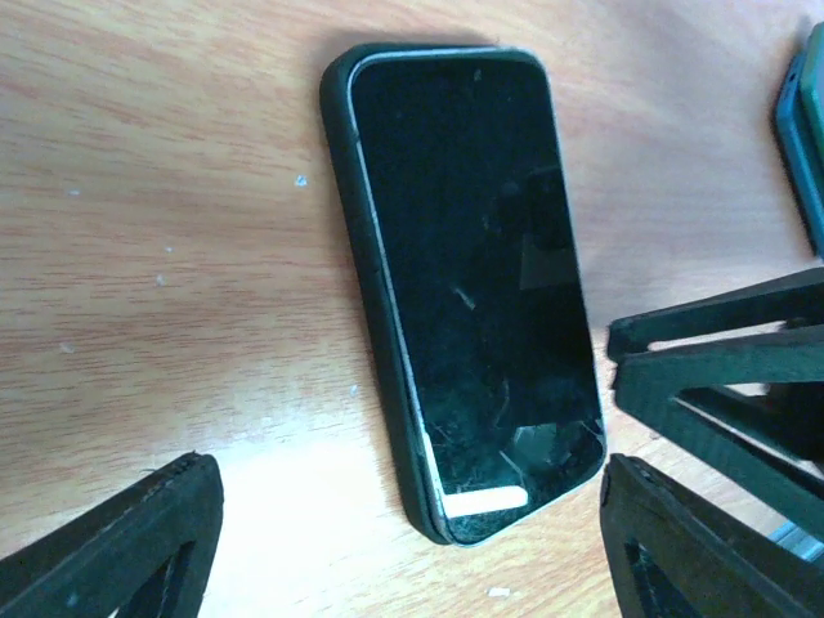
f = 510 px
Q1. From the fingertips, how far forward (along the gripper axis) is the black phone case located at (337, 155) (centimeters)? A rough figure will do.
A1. 7 centimeters

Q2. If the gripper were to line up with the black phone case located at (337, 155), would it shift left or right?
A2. left

